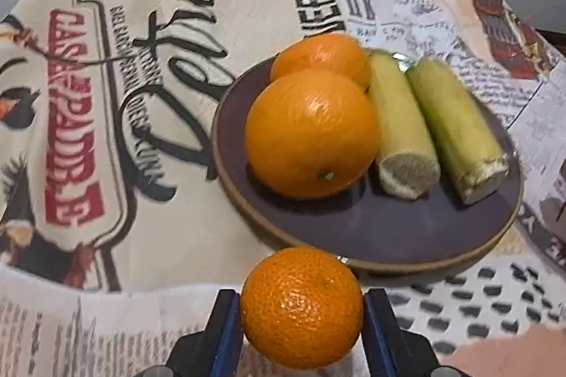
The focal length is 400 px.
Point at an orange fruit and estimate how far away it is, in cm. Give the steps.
Pixel: (301, 300)
Endpoints: (240, 308), (362, 308)
Apparent span = 362 - 240 = 122 px
True span ≈ 3.5 cm
Depth = focal length · true span / apparent span = 400 · 3.5 / 122 = 11.5 cm
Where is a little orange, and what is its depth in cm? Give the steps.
Pixel: (337, 53)
Endpoints: (278, 54), (369, 63)
Apparent span = √((369 - 278)² + (63 - 54)²) = 91 px
True span ≈ 5.6 cm
Depth = focal length · true span / apparent span = 400 · 5.6 / 91 = 24.6 cm
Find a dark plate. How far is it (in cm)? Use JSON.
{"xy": [377, 232], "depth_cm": 20.7}
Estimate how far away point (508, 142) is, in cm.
24.9
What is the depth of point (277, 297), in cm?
10.8
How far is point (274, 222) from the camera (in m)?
0.193
